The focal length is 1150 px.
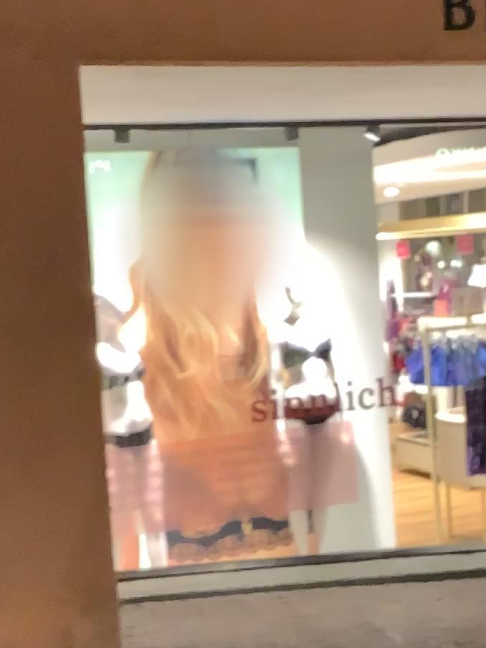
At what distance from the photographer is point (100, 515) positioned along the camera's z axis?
3906 mm

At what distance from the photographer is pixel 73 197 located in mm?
3826

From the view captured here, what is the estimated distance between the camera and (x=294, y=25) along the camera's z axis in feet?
13.5

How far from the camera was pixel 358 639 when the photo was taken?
474cm

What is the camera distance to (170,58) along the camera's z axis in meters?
3.94

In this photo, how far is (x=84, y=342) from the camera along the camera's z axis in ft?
12.6

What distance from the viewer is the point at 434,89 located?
4.61 m
